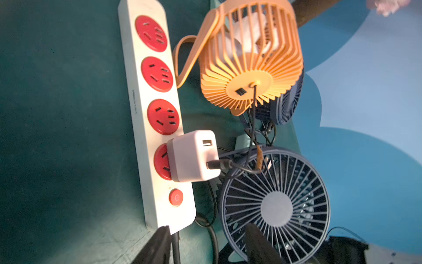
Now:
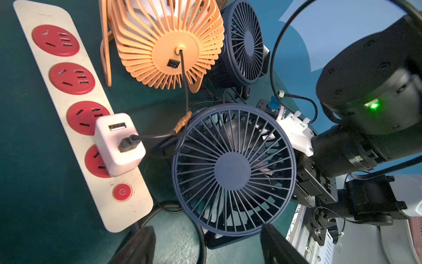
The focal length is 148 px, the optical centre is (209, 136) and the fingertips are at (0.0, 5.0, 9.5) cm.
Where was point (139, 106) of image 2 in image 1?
[191, 113]
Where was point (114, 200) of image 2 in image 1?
[168, 202]
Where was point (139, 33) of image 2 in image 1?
[229, 66]
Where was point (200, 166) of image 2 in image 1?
[250, 196]
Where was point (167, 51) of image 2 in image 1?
[243, 83]
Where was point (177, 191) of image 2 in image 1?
[223, 211]
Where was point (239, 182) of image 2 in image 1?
[280, 220]
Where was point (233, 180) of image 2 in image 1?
[275, 217]
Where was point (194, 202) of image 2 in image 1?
[233, 226]
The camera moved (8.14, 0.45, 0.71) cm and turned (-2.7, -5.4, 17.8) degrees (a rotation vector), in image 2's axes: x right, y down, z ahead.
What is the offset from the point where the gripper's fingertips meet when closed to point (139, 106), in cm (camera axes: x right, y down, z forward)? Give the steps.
Match in image 1: (191, 113)
Lens distortion: small
Without the rotation = (191, 113) rotated by (2.7, 5.4, -17.8) degrees = (198, 111)
Shift in x = 198 - 139 = 59 px
Pixels from centre = 198 - 209 = -11 px
Depth = (focal length * move right - pixels from centre * move ahead) / shift = (148 * 8.14 - (-11) * 0.71) / 59 = (1204.72 - (-7.81)) / 59 = 1212.53 / 59 = 20.6 cm
Right of the camera ~ -9.7 cm
Down from the camera ~ -3.9 cm
Offset = (right, down, depth) - fingertips = (-9.7, -3.9, 20.6) - (0.0, 5.0, 9.5) = (-9.7, -8.9, 11.1) cm
Would closing now pinch that exact spot? no
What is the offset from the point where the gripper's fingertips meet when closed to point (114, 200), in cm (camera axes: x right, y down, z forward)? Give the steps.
Match in image 1: (168, 202)
Lens distortion: small
Without the rotation = (168, 202) rotated by (2.7, 5.4, -17.8) degrees = (203, 200)
Shift in x = 203 - 114 = 89 px
Pixels from centre = 203 - 209 = -6 px
Depth = (focal length * move right - pixels from centre * move ahead) / shift = (148 * 8.14 - (-6) * 0.71) / 89 = (1204.72 - (-4.26)) / 89 = 1208.98 / 89 = 13.6 cm
Right of the camera ~ -8.8 cm
Down from the camera ~ 5.5 cm
Offset = (right, down, depth) - fingertips = (-8.8, 5.5, 13.6) - (0.0, 5.0, 9.5) = (-8.8, 0.5, 4.1) cm
Would closing now pinch that exact spot? no
